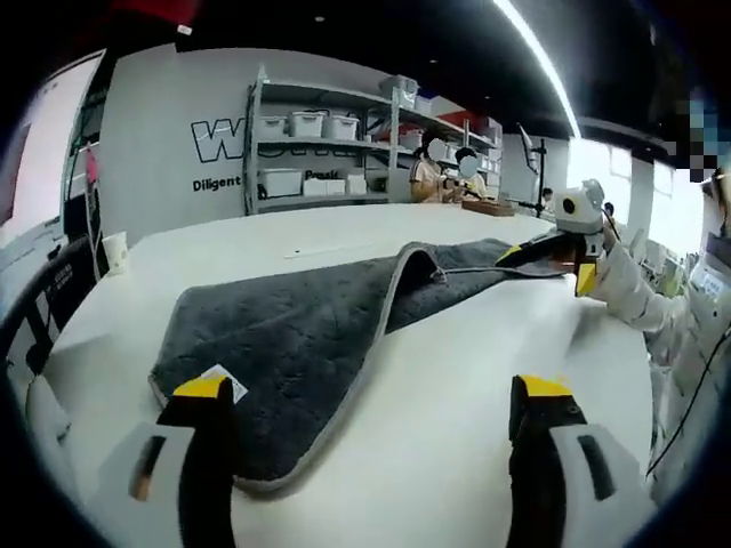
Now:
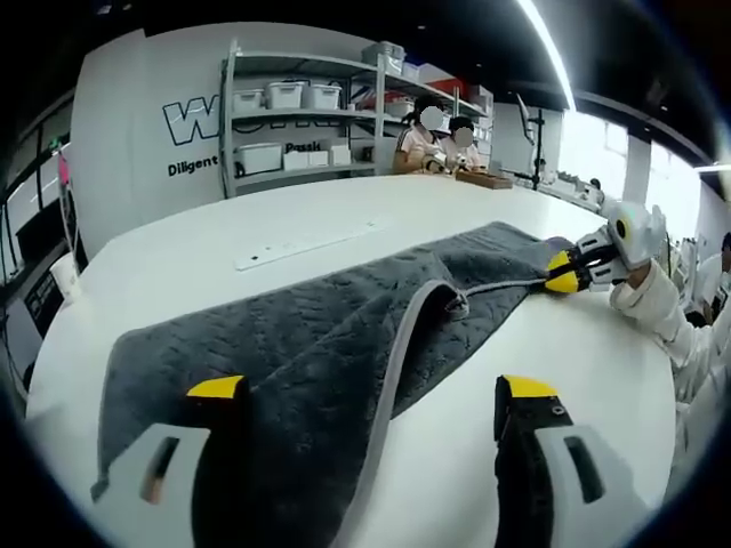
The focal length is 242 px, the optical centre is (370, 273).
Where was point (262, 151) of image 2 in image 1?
[283, 175]
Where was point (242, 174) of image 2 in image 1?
[264, 196]
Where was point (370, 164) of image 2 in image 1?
[384, 195]
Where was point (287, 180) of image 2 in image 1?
[306, 205]
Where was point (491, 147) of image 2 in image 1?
[500, 179]
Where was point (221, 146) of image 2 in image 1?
[244, 168]
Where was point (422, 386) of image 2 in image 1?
[417, 313]
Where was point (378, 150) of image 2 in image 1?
[392, 181]
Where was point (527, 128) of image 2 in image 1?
[529, 158]
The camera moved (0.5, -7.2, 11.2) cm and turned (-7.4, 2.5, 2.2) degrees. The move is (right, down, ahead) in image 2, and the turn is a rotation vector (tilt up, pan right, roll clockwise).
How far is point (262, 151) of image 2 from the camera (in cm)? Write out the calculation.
In image 1: (283, 175)
Lens distortion: too large to triangulate
Depth ≈ 180.4 cm
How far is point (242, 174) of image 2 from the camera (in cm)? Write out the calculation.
In image 1: (264, 196)
Lens distortion: too large to triangulate
Depth ≈ 182.0 cm
